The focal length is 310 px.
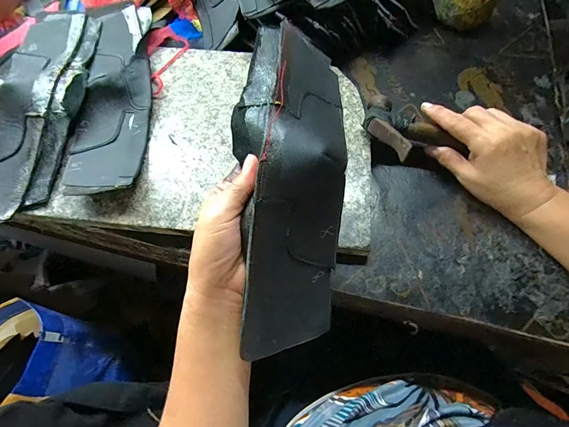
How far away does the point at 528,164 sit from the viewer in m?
0.297

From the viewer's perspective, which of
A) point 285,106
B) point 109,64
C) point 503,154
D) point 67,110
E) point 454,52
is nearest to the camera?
point 285,106

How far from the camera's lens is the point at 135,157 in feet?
1.124

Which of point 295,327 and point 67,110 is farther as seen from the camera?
point 67,110

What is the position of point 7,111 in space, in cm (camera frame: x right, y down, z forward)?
(-32.3, -11.9, 35.5)

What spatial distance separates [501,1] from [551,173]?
1.077ft

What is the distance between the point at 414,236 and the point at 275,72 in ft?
0.708

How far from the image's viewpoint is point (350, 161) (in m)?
0.346

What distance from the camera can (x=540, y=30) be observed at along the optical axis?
0.449 meters

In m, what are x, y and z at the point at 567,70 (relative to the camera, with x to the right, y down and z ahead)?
(1.032, -0.522, 1.114)

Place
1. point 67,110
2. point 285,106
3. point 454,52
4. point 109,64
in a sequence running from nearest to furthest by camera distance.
1. point 285,106
2. point 67,110
3. point 109,64
4. point 454,52

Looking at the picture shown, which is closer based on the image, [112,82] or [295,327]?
[295,327]

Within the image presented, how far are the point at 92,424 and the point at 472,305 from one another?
0.399 m

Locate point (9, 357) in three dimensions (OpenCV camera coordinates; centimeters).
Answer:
(-37.4, 19.6, 41.5)

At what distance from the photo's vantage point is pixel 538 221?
0.961 feet

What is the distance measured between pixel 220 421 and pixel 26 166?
0.329 meters

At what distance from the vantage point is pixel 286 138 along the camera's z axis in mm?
226

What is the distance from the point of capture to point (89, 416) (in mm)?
316

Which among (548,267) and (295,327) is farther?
(548,267)

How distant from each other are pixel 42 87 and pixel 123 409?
37.6 centimetres

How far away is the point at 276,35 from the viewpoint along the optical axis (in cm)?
29.3

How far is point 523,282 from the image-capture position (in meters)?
0.299

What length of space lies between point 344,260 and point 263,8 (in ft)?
1.067
